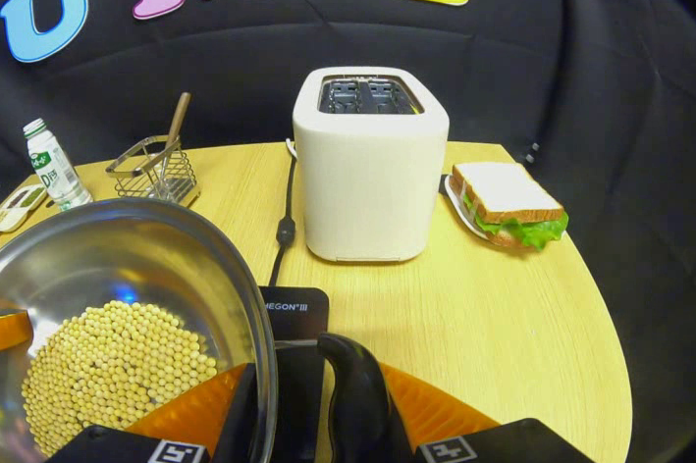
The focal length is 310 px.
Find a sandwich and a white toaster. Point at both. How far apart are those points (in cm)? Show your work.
Sandwich: pixel (513, 209), depth ~ 25.9 cm
White toaster: pixel (369, 116), depth ~ 20.2 cm
Difference in the image plane ~ 17.2 cm
Depth difference = 25.9 - 20.2 = 5.7 cm
Straight-line distance = sqrt(difference in the image plane**2 + depth difference**2) = sqrt(17.2**2 + 5.7**2) = 18.1 cm
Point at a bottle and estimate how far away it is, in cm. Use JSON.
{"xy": [51, 162], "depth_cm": 35.6}
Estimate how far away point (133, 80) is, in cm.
55.2
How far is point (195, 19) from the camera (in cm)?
45.9
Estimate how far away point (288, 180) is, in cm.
44.4
